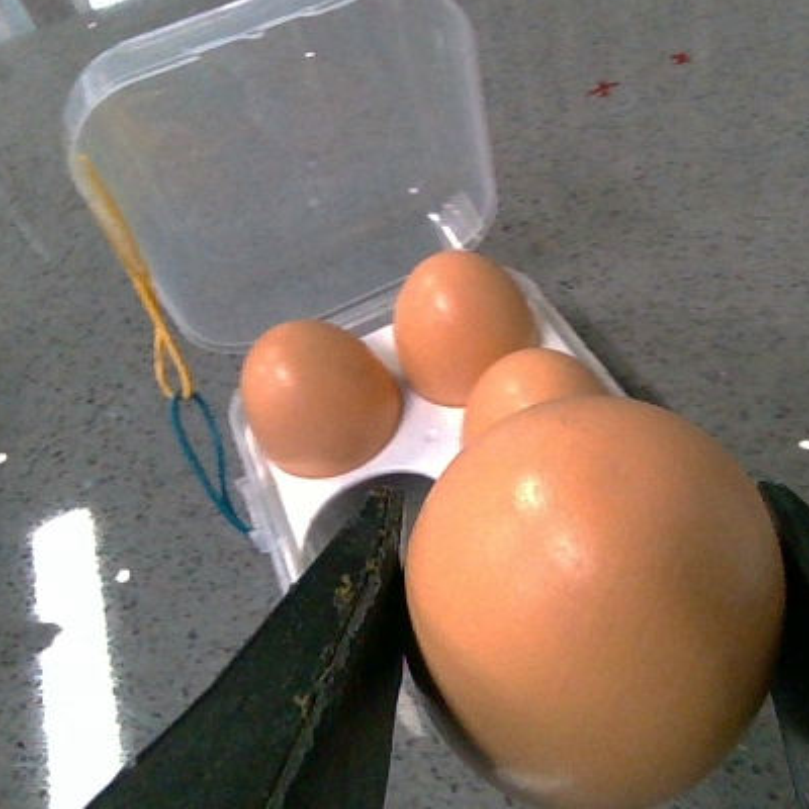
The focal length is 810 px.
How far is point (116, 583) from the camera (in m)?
0.25
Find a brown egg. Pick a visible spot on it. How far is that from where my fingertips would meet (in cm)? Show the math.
Where the fingertips would meet: at (560, 514), depth ~ 10.0 cm
Brown egg: at (597, 565), depth ~ 7.4 cm
Ahead = object depth - fingertip depth = 7.4 - 10.0 = -2.6 cm
Right of the fingertips ~ 0.1 cm
Down from the fingertips ~ -0.1 cm
Distance = sqrt(ahead**2 + right**2 + down**2) = sqrt((-2.6)**2 + 0.1**2 + (-0.1)**2) = 2.6 cm
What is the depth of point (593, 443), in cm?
8.2
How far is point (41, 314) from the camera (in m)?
0.35
